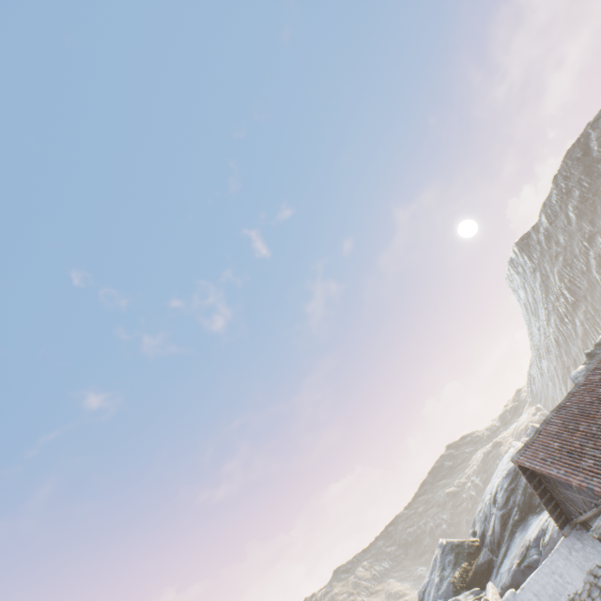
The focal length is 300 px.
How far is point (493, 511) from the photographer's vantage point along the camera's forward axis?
27562 mm

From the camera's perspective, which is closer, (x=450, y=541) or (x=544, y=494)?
(x=544, y=494)

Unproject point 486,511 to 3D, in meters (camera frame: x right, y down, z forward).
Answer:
(17.93, 20.28, 28.91)

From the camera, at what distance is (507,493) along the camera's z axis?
26.5 m

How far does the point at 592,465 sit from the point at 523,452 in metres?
2.57

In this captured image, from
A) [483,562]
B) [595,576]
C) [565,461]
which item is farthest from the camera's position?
[483,562]

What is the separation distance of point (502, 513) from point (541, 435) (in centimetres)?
1760

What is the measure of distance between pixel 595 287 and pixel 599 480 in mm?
94856

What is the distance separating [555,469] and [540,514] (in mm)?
16078

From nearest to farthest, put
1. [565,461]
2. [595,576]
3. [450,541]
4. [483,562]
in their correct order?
[565,461]
[595,576]
[483,562]
[450,541]

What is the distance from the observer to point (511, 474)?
27.4m

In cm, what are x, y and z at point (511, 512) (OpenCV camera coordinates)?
(1782, 1790, 2541)

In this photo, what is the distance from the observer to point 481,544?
90.9ft

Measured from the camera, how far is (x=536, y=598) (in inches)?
525

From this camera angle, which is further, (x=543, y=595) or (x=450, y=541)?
(x=450, y=541)

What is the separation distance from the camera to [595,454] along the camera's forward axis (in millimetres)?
11844

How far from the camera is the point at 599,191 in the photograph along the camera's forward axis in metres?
79.1

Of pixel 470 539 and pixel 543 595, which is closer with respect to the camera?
pixel 543 595

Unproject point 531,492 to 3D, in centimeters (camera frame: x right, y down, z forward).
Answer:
(1923, 1596, 2497)

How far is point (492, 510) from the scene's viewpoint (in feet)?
91.1

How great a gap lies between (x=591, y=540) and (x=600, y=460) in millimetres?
5605

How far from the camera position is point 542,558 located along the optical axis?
657 inches

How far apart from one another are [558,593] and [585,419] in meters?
7.67
